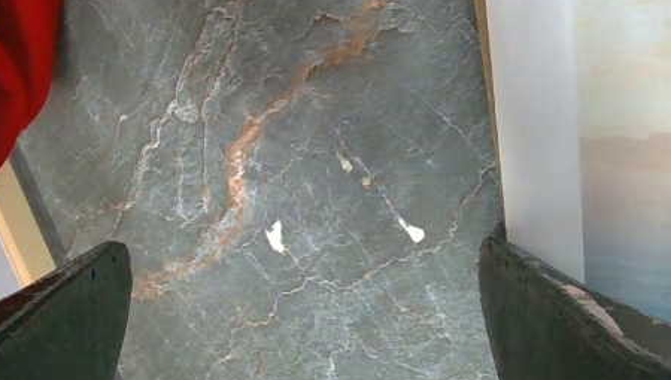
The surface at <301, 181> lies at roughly 18 centimetres from the camera.
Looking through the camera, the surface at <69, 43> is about 22 centimetres away.
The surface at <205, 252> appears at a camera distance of 22 centimetres.
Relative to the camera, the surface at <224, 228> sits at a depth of 21 centimetres.
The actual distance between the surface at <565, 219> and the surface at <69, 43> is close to 17 centimetres.
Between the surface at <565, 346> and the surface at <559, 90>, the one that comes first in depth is the surface at <565, 346>.
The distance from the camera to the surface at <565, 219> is 14 centimetres.
